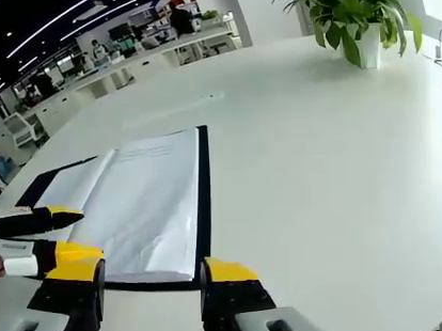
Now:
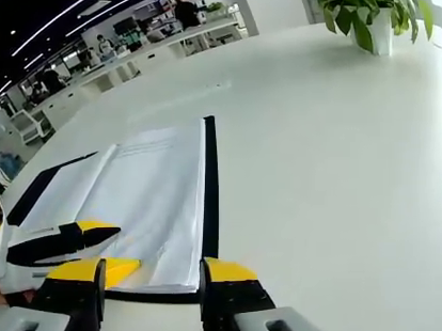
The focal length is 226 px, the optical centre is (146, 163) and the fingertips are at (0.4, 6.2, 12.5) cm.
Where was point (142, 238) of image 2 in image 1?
[139, 233]
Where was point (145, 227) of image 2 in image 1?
[142, 224]
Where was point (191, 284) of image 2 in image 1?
[187, 272]
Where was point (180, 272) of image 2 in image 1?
[176, 261]
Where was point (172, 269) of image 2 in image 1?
[168, 257]
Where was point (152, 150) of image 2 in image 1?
[149, 155]
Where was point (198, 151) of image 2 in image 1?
[192, 157]
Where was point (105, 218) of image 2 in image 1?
[104, 219]
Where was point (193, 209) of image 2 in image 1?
[188, 210]
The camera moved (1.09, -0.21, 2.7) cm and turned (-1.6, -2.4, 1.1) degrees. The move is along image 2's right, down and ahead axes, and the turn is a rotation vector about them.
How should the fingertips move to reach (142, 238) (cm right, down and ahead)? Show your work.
In image 1: (139, 233)
Lens distortion: too large to triangulate
Depth ≈ 22.4 cm
Right of the camera ≈ -0.4 cm
Down from the camera ≈ 7.7 cm
From the fingertips = (right, down, depth) - fingertips = (-0.4, 7.7, 22.4) - (0.4, 6.2, 12.5) = (-0.8, 1.5, 9.9) cm
Between the fingers? no
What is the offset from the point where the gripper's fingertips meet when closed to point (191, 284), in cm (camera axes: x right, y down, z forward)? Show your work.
In image 1: (187, 272)
Lens distortion: too large to triangulate
Depth ≈ 16.2 cm
Right of the camera ≈ 3.6 cm
Down from the camera ≈ 9.8 cm
From the fingertips = (right, down, depth) - fingertips = (3.6, 9.8, 16.2) - (0.4, 6.2, 12.5) = (3.2, 3.6, 3.7) cm
Between the fingers? no
